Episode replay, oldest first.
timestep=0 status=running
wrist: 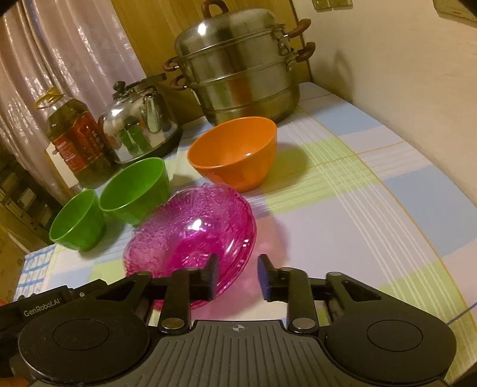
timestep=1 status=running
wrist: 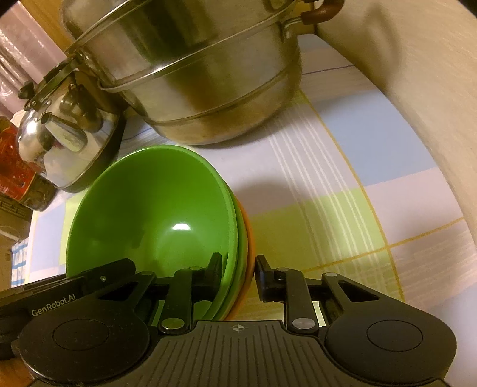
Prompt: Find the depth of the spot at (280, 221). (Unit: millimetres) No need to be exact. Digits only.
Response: 236

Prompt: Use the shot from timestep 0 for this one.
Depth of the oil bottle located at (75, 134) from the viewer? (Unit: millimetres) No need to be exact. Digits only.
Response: 492

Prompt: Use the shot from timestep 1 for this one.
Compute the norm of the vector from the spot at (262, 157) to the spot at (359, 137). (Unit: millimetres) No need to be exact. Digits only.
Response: 130

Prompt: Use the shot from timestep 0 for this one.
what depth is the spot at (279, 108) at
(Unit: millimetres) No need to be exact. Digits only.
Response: 461

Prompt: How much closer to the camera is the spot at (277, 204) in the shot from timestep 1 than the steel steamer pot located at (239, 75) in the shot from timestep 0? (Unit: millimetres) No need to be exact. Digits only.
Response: 156

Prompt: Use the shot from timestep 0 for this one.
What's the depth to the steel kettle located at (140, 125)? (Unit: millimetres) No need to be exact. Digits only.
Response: 513

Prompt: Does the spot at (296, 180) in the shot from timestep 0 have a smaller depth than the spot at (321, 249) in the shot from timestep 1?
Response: Nope.

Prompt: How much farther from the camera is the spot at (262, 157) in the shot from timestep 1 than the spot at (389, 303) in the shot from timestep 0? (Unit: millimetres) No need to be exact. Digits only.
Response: 217

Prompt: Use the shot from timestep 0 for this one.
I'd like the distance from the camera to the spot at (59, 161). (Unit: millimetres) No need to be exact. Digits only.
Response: 1225

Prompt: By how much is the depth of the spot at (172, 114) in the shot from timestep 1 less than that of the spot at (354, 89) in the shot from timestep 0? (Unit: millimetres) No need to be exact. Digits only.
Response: 212

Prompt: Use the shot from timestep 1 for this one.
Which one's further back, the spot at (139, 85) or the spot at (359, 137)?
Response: spot at (359, 137)

